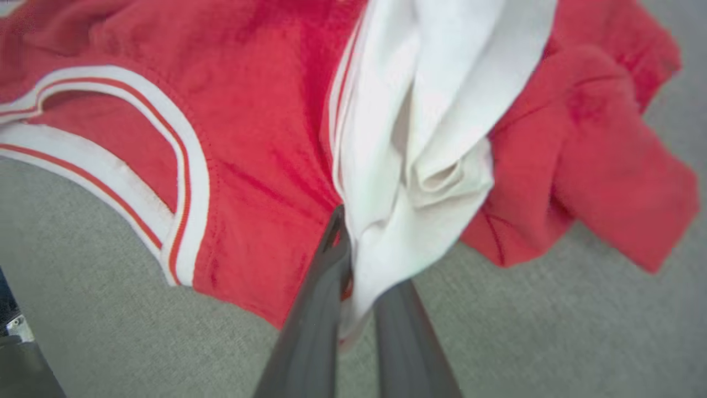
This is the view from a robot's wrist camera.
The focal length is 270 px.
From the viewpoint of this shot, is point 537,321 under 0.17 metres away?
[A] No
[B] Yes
B
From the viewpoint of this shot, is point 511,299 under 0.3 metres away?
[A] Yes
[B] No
A
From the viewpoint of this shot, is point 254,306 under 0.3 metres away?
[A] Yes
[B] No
A
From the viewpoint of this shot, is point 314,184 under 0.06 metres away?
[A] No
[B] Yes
A
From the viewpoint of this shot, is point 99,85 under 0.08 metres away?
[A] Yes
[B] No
B
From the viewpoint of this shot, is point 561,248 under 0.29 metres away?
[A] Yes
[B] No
A
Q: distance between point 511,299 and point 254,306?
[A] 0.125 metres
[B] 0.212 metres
A
